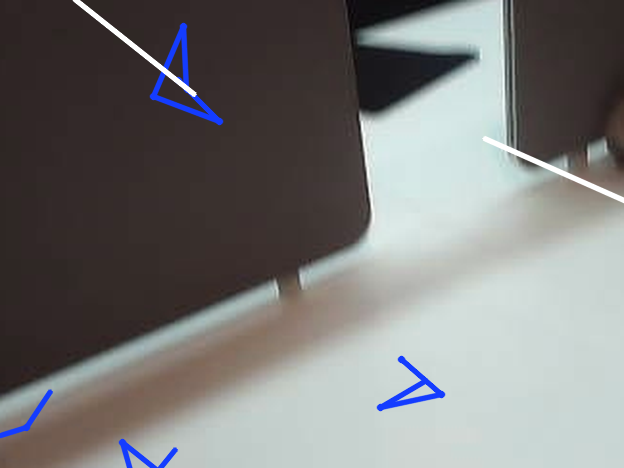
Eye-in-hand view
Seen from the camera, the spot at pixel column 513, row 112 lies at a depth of 965 mm.
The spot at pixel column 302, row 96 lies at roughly 808 mm from the camera.
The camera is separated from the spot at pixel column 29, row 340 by 749 mm.
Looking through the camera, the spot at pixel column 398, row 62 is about 1481 mm away.
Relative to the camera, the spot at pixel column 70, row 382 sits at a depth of 810 mm.
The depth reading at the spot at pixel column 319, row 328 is 824 mm.
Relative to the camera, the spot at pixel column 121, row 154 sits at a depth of 736 mm.
